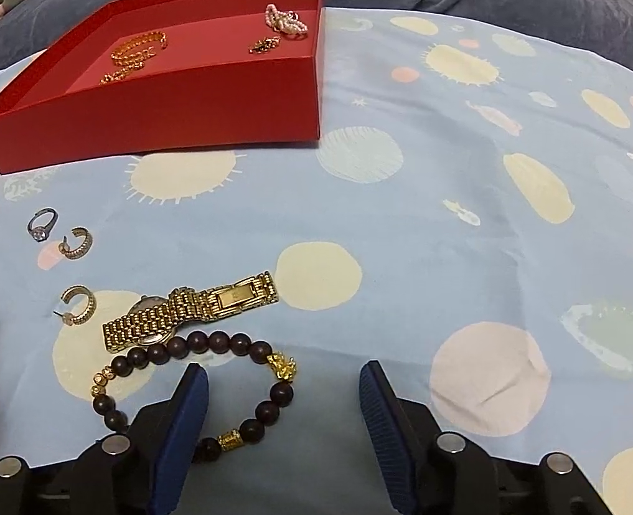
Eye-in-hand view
> Can you tell how far the spot at [192, 286] is from the camera? No need to be exact. Say it as you would aloud.
fifteen centimetres
> Looking from the camera, how much further away is the spot at [553, 187] than the spot at [170, 427]? No need to be exact. Say it as you would aloud.
ten centimetres
> Range to the spot at [69, 448]? No need to be exact. Say it as you would aloud.
eleven centimetres
> Could you estimate how far the spot at [428, 108] is from the camera? No need to be exact. Say it as you would aloud.
twenty-two centimetres
